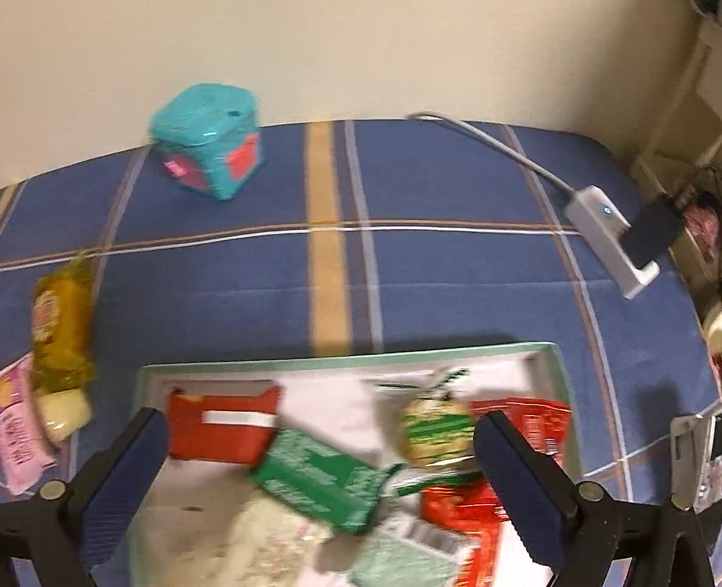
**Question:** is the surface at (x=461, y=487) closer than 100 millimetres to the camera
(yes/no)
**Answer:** no

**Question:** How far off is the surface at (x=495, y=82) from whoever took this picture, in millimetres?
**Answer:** The range from the camera to the surface at (x=495, y=82) is 373 millimetres.

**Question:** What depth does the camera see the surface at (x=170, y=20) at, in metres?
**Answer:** Measured from the camera, the surface at (x=170, y=20) is 0.256 metres away.

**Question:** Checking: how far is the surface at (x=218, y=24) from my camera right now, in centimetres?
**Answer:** The surface at (x=218, y=24) lies at roughly 27.5 centimetres from the camera.

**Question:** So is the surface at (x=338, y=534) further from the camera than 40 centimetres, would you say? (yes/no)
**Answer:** no

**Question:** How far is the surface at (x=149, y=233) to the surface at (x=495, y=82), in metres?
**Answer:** The straight-line distance between the surface at (x=149, y=233) and the surface at (x=495, y=82) is 0.414 metres.

